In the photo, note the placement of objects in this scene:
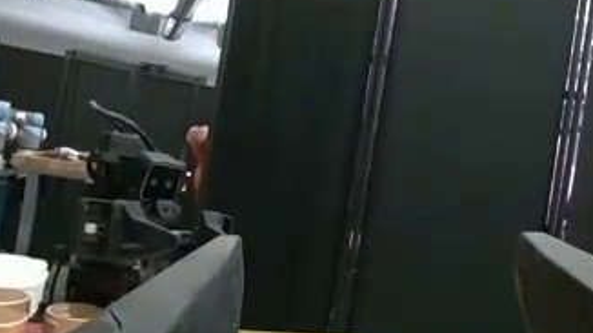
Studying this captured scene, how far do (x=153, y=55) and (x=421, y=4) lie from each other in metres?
2.743

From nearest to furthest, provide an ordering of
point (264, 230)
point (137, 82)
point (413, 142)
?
point (413, 142), point (264, 230), point (137, 82)

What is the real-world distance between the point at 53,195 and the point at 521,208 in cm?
210.6

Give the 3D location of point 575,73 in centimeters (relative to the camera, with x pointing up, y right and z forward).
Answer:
(24.8, 74.7, 154.2)

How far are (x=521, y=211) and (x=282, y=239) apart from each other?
0.645 m

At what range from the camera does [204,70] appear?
157.69 inches

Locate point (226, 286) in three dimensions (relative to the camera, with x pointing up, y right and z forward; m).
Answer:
(-0.018, -0.011, 0.091)

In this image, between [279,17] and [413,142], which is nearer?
[413,142]

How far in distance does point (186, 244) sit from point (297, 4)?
3.797 feet

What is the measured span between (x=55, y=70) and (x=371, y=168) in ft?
7.671

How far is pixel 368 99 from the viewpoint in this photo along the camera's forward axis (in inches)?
59.55

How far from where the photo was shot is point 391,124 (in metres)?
1.509

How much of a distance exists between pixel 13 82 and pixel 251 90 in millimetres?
1957

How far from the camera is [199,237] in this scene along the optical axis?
632 mm

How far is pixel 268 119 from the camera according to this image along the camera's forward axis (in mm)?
1686

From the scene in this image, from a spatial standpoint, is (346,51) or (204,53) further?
(204,53)

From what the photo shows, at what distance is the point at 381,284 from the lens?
1522 millimetres

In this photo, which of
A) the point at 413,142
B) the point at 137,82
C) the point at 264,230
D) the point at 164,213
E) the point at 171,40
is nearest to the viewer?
the point at 164,213

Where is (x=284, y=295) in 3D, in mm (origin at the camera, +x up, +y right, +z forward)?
(-350, -30, 1610)

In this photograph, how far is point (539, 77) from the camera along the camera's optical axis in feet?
5.031

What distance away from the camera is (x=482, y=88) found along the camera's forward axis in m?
1.517

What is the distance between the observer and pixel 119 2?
379.6cm

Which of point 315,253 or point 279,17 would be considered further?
point 279,17
